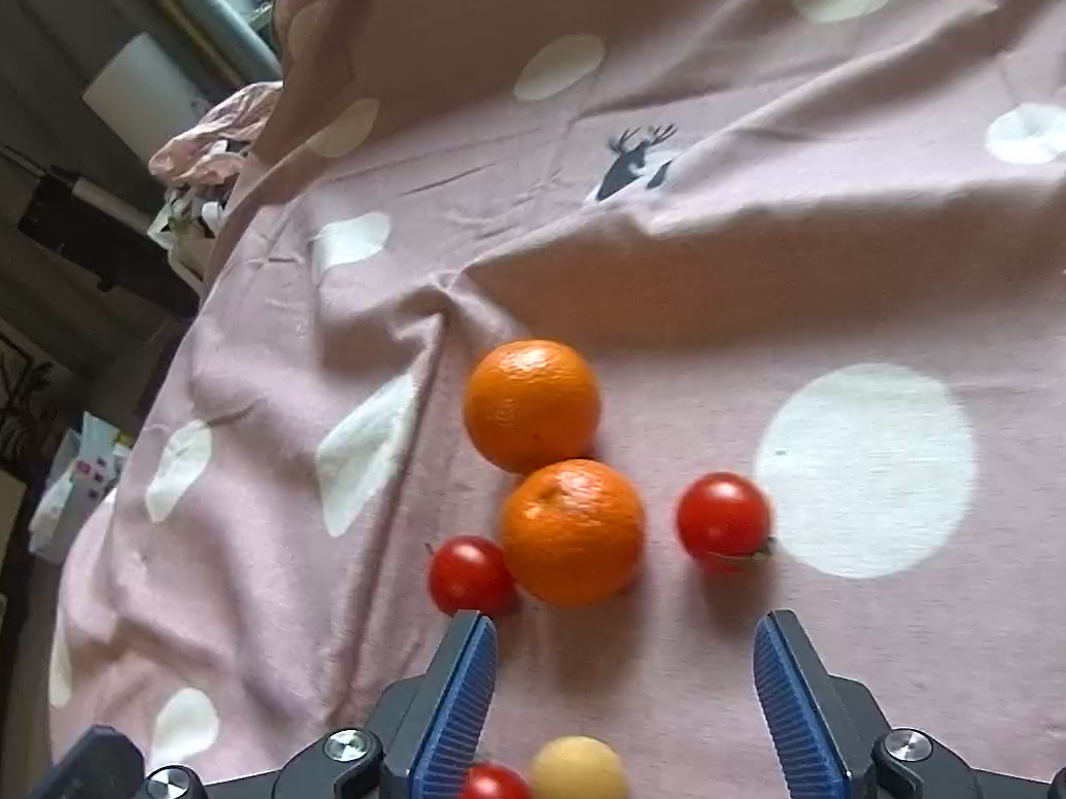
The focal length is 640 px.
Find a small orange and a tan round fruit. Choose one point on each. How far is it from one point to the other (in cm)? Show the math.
Small orange: at (573, 528), depth: about 17.3 cm
Tan round fruit: at (578, 779), depth: about 14.9 cm
Difference in the image plane: about 6.4 cm
Depth difference = 17.3 - 14.9 = 2.4 cm
Distance = sqrt(difference in the image plane^2 + depth difference^2) = sqrt(6.4^2 + 2.4^2) = 6.8 cm
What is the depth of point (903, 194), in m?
0.18
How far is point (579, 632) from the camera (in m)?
0.19
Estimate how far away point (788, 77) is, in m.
0.28
